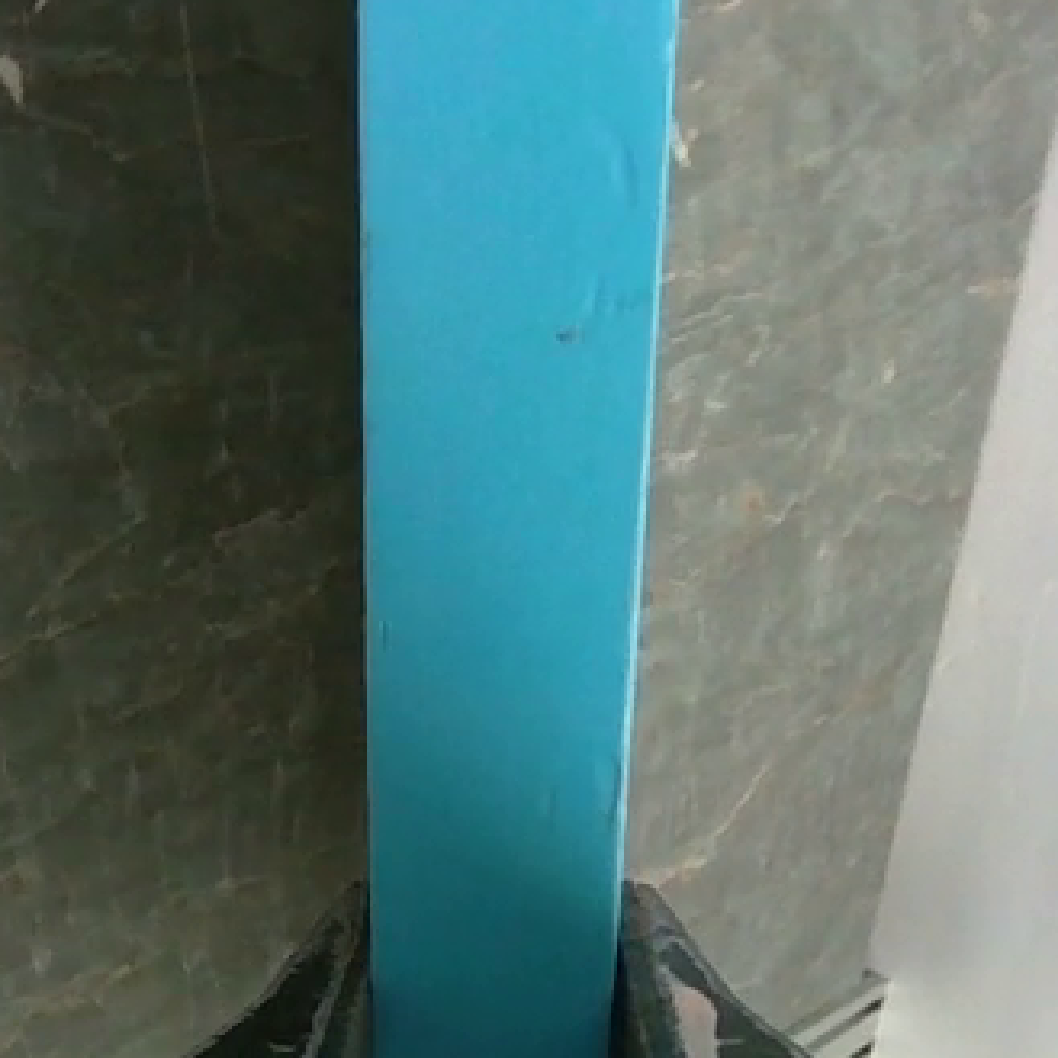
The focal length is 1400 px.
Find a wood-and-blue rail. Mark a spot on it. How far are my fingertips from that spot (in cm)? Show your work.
Where the fingertips would meet: pixel (499, 915), depth ≈ 14.9 cm
Wood-and-blue rail: pixel (519, 53), depth ≈ 8.8 cm
Ahead = object depth - fingertip depth = 8.8 - 14.9 = -6.1 cm
Right of the fingertips ≈ 0.2 cm
Down from the fingertips ≈ -6.2 cm
Distance = √(ahead² + right² + down²) = √((-6.1)² + 0.2² + (-6.2)²) = 8.7 cm
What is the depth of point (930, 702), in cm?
80.3
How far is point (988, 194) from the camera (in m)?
0.639
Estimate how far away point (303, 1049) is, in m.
0.097
